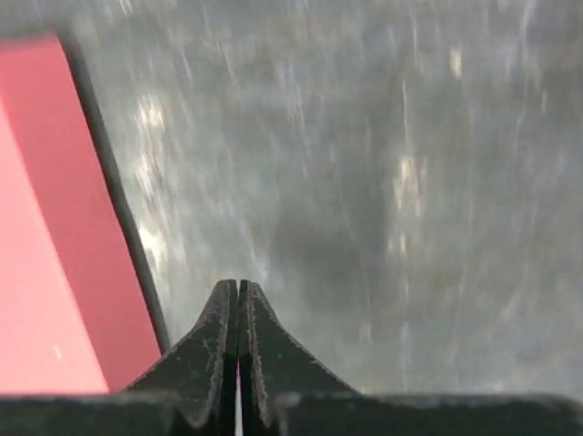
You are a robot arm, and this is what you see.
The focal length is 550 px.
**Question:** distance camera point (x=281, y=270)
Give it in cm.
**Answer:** 17.6 cm

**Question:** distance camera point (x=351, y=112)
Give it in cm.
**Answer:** 16.3 cm

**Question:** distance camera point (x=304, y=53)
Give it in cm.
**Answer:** 16.0 cm

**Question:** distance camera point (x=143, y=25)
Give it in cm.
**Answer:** 16.2 cm

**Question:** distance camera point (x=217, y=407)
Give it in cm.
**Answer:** 7.0 cm

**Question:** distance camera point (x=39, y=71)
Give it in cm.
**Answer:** 15.1 cm

